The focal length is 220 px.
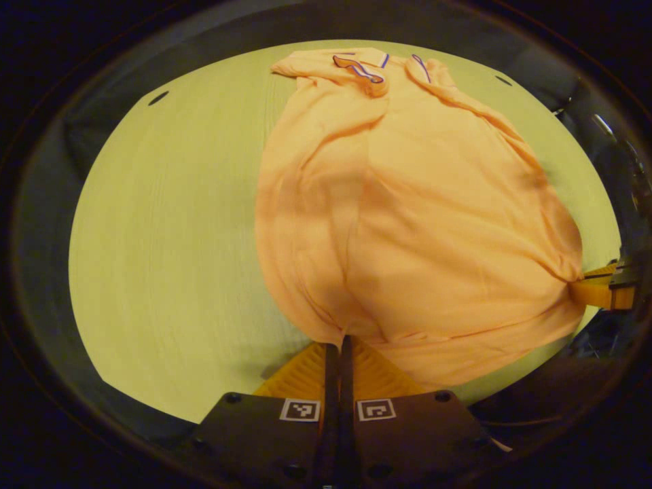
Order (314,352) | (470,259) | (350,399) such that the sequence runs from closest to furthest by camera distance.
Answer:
1. (350,399)
2. (314,352)
3. (470,259)

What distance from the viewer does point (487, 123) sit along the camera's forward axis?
18.1 cm

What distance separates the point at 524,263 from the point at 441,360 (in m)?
0.130

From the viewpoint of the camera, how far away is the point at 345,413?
0.058m

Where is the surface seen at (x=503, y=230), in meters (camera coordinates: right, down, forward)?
(0.159, -0.016, 0.148)

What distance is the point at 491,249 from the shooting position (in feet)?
0.475

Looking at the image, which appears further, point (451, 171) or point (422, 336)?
point (451, 171)

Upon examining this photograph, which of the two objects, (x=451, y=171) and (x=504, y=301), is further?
(x=451, y=171)

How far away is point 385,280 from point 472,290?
7.5cm

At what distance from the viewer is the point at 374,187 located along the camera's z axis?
157 mm

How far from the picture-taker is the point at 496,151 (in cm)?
17.1

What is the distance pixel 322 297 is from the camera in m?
0.141

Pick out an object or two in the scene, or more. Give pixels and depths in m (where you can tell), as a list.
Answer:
- orange shirt (407, 217): 0.150 m
- blue-trimmed collar (360, 68)
- pale wooden table (169, 258)

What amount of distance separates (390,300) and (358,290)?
23 mm

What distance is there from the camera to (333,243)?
148 millimetres

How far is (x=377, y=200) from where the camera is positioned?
15.4 centimetres

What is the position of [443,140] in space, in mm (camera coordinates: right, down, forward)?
(119, -123, 176)

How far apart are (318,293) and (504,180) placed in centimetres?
22.8
